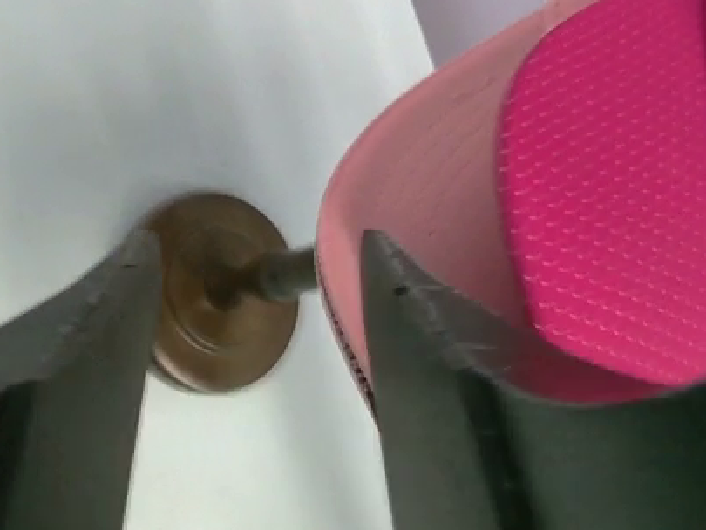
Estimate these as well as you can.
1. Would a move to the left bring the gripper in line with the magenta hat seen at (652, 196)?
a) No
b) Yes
a
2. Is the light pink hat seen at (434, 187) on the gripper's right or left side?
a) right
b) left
a
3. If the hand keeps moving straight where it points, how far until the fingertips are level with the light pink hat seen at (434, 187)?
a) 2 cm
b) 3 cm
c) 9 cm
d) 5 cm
a
